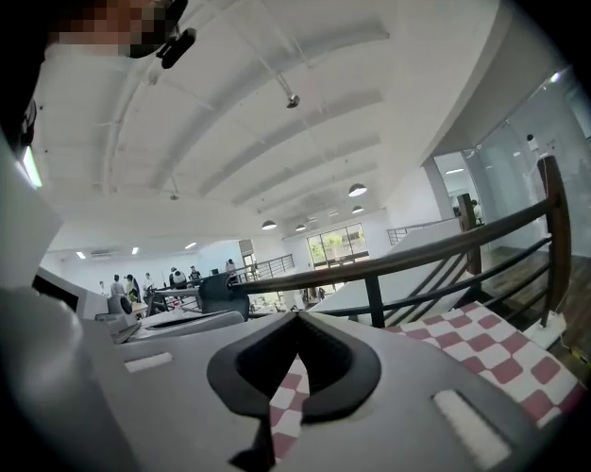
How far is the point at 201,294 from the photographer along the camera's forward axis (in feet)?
2.79

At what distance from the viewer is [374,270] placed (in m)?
0.54

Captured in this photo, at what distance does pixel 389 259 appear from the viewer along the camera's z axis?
0.53 meters

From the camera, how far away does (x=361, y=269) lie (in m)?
0.56

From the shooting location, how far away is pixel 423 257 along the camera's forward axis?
0.47 meters

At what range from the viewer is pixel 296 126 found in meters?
2.63

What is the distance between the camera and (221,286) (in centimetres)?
78.8

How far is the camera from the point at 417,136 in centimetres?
175.0

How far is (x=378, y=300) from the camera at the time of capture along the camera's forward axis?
1.803 feet
